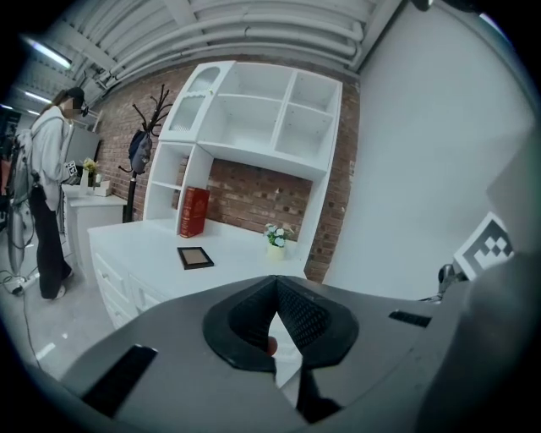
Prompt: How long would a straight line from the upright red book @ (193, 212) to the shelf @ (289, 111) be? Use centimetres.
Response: Approximately 76.9 cm.

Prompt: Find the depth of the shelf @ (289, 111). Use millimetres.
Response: Approximately 590 mm.

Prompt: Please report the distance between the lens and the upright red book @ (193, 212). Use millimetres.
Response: Approximately 626 mm.

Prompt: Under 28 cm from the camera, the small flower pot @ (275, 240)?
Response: No.

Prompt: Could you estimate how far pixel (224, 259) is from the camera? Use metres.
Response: Approximately 0.525 m.

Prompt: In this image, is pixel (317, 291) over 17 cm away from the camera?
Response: No.

